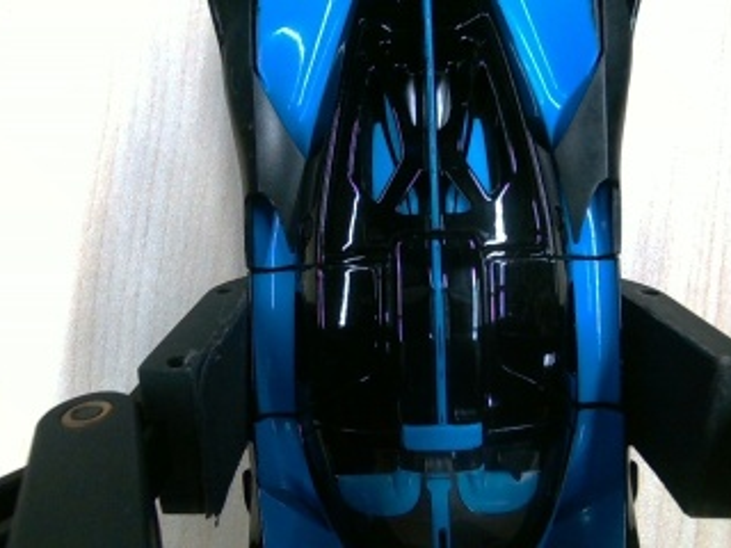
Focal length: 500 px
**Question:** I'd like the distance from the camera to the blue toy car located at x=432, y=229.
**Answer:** approximately 66 millimetres

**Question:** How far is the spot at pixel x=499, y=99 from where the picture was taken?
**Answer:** approximately 69 millimetres

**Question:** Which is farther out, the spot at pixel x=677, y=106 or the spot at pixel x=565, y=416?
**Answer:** the spot at pixel x=677, y=106

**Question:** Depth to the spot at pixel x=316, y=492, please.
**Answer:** approximately 76 millimetres

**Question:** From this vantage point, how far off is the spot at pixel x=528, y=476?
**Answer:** approximately 73 millimetres

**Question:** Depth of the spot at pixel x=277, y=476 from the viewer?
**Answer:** approximately 76 millimetres

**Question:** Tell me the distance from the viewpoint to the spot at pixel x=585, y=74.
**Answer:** approximately 69 millimetres

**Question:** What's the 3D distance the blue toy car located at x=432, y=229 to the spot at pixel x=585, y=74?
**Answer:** approximately 32 millimetres

